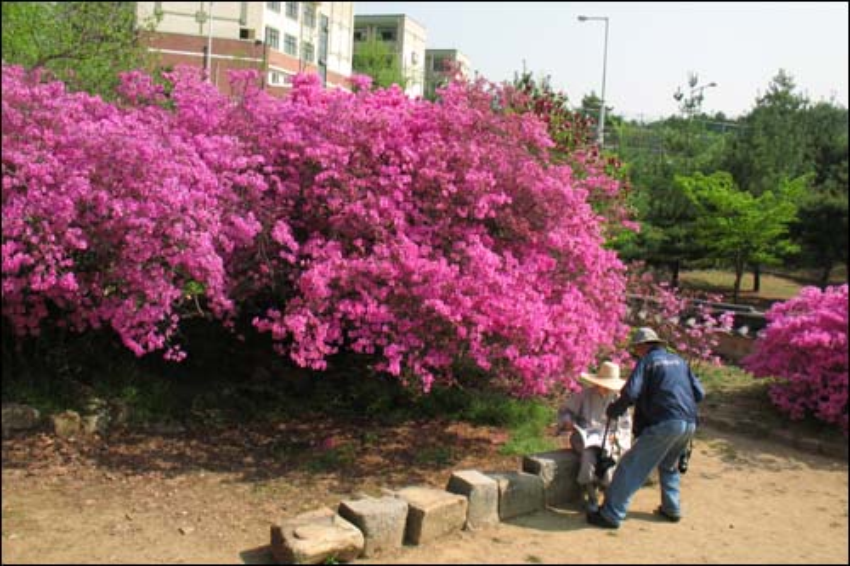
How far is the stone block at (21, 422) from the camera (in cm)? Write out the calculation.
Opposite edges: (1, 420), (41, 420)
Actual size ≈ 32.4 cm
Apparent size = 41 − 1 = 40 px
Focal length ≈ 820 px
Depth = focal length × actual size / apparent size = 820 × 32.4 / 40 = 664.2 cm
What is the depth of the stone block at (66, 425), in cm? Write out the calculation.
Opposite edges: (51, 423), (81, 423)
Actual size ≈ 25.5 cm
Apparent size = 81 − 51 = 30 px
Depth = focal length × actual size / apparent size = 820 × 25.5 / 30 = 697.0 cm
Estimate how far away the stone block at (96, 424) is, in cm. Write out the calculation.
Opposite edges: (81, 423), (107, 423)
Actual size ≈ 22.0 cm
Apparent size = 107 − 81 = 26 px
Depth = focal length × actual size / apparent size = 820 × 22.0 / 26 = 693.8 cm
